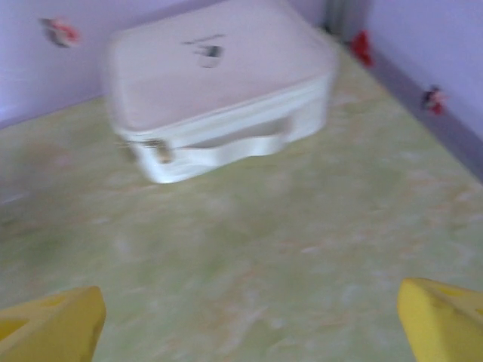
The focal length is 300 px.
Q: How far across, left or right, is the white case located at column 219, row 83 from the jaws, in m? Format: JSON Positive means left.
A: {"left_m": 0.029}
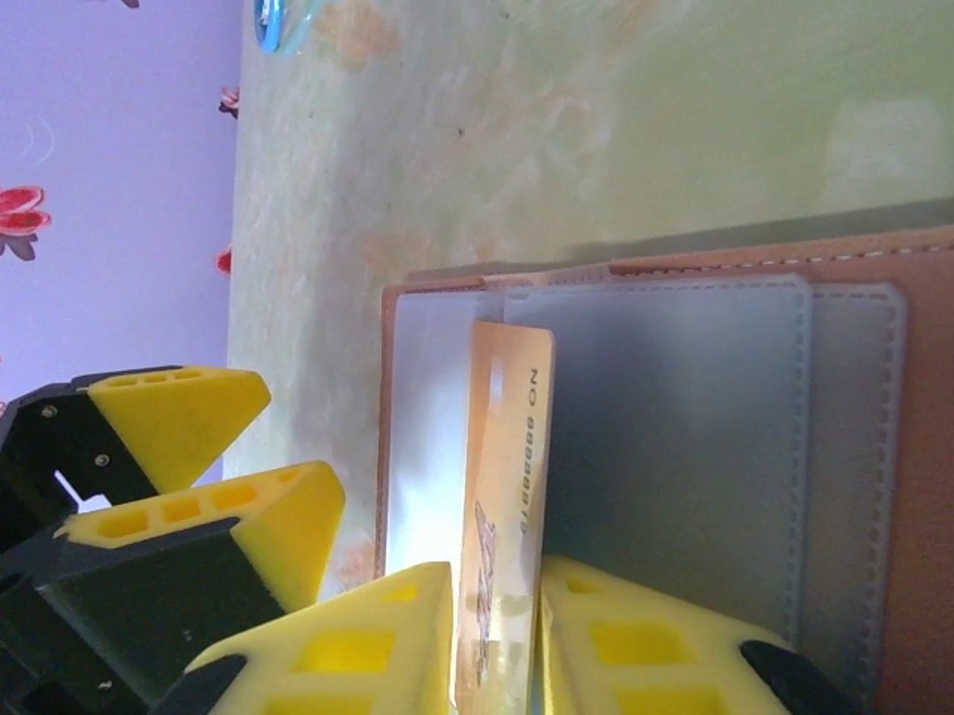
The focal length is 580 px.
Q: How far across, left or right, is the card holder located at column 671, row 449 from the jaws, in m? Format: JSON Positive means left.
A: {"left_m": -0.027}
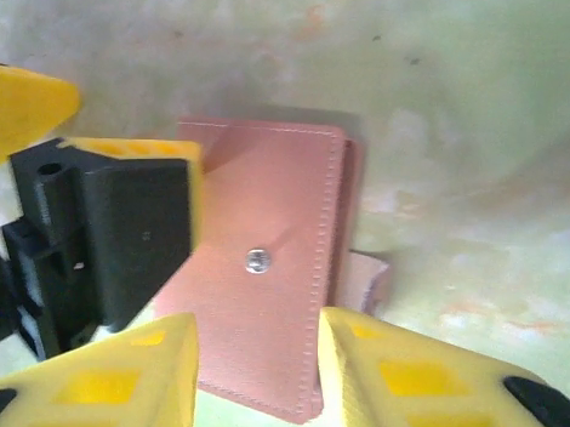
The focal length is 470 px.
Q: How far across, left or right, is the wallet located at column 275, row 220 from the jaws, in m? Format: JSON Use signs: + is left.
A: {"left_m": -0.009}
